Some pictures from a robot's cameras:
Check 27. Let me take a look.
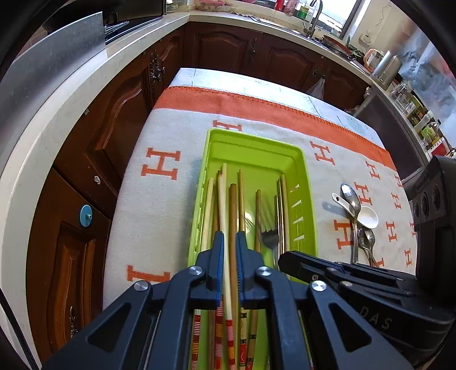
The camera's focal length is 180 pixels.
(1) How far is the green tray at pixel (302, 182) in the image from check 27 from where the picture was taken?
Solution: 189 millimetres
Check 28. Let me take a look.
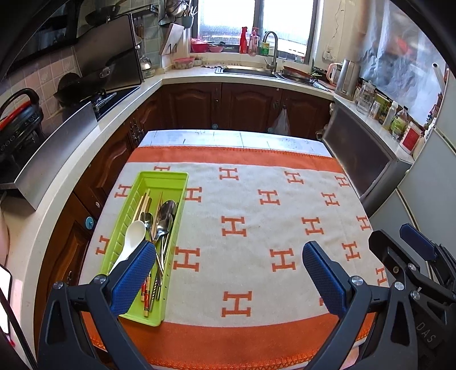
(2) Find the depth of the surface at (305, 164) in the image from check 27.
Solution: 190 millimetres
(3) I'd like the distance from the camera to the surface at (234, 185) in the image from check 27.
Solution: 204 millimetres
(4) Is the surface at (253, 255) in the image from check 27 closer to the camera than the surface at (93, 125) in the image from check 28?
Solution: yep
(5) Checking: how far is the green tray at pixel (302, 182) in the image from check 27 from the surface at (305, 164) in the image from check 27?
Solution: 22 millimetres
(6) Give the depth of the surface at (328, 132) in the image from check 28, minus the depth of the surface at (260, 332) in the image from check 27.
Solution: 845 millimetres
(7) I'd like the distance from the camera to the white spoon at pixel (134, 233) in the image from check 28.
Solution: 292 millimetres
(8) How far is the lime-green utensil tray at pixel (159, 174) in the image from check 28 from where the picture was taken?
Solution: 370 millimetres
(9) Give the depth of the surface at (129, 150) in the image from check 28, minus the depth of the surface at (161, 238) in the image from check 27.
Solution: 456 millimetres
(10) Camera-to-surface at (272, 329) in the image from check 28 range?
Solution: 212 millimetres
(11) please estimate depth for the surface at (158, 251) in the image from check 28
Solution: 288 millimetres
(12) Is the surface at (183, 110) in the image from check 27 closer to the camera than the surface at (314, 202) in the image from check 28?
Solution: yep
